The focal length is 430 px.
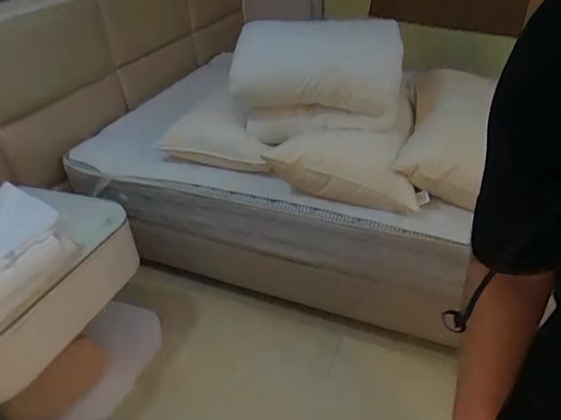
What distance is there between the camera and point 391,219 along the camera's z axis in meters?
1.246

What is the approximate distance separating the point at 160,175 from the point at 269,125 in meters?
0.434

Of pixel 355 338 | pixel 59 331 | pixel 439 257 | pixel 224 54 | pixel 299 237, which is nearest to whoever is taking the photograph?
pixel 59 331

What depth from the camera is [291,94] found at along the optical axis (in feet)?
4.320

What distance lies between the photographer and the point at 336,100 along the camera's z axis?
1340 mm

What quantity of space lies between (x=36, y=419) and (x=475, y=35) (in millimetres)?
2616

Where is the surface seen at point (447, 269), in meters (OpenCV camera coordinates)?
(0.497, 0.177, 1.268)

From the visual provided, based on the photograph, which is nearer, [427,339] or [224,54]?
[427,339]

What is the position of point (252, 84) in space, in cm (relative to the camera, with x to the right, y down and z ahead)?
(-8.7, -38.8, 131.7)

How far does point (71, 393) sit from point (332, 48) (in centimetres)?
137.1

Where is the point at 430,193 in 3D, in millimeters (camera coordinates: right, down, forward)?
(435, -48, 1234)

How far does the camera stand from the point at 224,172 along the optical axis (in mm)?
1475

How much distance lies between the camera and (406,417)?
135.1cm

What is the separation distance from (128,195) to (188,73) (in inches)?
39.85

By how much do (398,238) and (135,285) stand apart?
1.128 m

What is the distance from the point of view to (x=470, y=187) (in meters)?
1.181

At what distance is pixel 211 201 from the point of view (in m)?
1.456

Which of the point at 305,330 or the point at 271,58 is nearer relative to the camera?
the point at 271,58

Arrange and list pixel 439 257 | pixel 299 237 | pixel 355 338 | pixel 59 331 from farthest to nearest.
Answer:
1. pixel 355 338
2. pixel 299 237
3. pixel 439 257
4. pixel 59 331

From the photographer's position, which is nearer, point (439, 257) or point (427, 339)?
point (439, 257)

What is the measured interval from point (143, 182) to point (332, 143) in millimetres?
697

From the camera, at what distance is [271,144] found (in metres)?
1.516

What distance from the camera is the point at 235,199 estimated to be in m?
1.419
